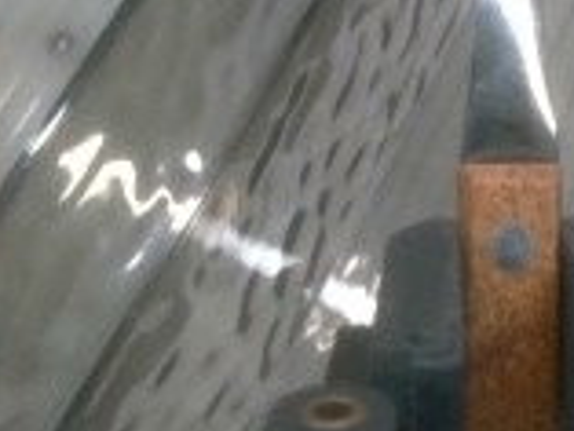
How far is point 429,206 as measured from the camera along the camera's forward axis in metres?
0.21

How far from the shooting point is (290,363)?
196 millimetres

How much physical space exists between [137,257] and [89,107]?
43 millimetres

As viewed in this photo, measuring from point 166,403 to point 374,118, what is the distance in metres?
0.08

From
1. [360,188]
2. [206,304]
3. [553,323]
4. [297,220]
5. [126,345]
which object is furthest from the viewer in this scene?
[360,188]

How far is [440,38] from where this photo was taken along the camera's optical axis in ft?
0.70

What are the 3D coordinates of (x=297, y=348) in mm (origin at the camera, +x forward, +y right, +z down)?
(196, 3, 33)

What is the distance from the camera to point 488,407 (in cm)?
8.2

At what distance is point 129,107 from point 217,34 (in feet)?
0.10

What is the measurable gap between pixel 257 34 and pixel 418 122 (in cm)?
4.9

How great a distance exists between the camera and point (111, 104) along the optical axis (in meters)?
0.16

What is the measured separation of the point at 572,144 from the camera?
0.20 meters

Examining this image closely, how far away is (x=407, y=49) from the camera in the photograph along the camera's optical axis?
7.64 inches

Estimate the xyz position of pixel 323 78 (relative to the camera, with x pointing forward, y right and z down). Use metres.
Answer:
(0.159, 0.008, -0.027)

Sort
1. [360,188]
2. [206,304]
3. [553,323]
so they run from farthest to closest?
[360,188], [206,304], [553,323]

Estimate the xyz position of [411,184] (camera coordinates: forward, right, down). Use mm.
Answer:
(209, 33, -8)

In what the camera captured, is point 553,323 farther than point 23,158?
No

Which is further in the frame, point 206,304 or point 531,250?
point 206,304

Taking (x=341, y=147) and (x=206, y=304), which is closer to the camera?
(x=206, y=304)

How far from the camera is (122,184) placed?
171 mm

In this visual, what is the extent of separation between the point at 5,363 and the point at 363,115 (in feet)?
0.29

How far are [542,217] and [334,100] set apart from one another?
3.56 inches

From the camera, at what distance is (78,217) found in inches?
6.39
